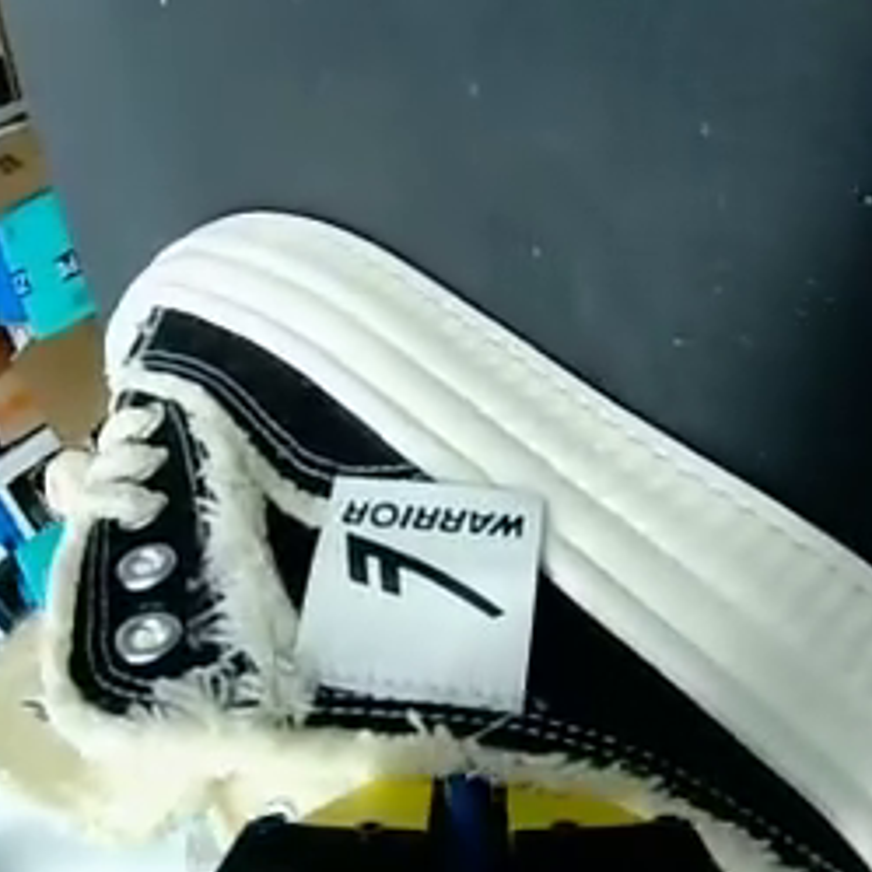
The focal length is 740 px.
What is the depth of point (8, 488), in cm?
252.6
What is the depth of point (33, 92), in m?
0.33
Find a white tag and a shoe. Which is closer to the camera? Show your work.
White tag: pixel (428, 569), depth ≈ 10.4 cm
Shoe: pixel (243, 348), depth ≈ 14.9 cm
Depths: 10.4 < 14.9
Closer: white tag
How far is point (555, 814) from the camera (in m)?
0.09
